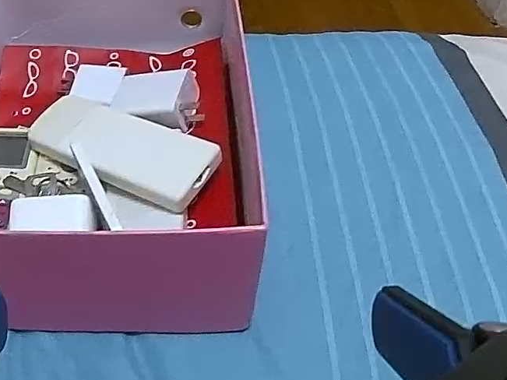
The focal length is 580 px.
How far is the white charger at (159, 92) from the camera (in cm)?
45.8
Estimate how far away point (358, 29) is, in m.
1.329
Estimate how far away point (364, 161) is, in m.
0.437
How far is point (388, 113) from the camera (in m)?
0.473
